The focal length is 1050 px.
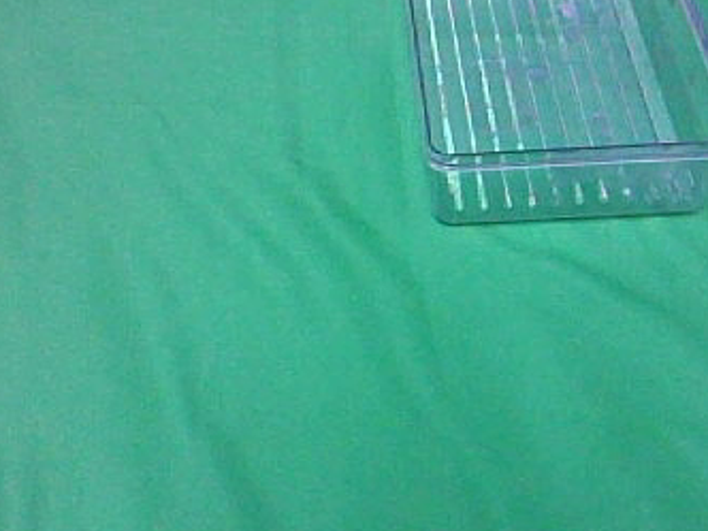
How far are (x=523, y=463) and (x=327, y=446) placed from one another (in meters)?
0.074

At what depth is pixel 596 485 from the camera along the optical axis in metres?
0.389

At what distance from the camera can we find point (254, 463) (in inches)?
15.64

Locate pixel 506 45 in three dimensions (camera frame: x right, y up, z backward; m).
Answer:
(0.078, 0.113, -0.533)

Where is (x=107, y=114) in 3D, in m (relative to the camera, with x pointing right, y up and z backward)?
(-0.118, 0.073, -0.508)

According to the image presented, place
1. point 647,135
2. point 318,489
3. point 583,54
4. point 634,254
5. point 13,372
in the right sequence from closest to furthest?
1. point 318,489
2. point 13,372
3. point 634,254
4. point 647,135
5. point 583,54

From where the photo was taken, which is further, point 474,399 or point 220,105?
point 220,105

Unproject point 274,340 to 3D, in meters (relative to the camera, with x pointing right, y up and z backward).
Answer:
(-0.032, -0.030, -0.429)

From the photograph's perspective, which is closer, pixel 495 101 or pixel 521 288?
pixel 521 288

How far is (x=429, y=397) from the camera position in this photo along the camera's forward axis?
412 mm

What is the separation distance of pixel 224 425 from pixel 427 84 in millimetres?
204

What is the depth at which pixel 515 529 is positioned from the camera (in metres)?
0.380

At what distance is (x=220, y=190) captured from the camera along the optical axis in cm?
47.7

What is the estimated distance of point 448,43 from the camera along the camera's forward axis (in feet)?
1.753

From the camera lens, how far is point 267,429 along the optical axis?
1.330 feet

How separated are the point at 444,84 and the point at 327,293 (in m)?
0.137

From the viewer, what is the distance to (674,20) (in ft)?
1.606

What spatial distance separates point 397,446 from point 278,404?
49 mm

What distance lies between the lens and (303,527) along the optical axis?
38.2 cm

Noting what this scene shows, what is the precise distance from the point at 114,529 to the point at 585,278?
8.35 inches

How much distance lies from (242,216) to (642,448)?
196mm

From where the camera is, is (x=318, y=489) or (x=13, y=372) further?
(x=13, y=372)

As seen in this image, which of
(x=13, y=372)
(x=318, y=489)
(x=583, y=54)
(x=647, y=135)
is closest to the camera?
(x=318, y=489)
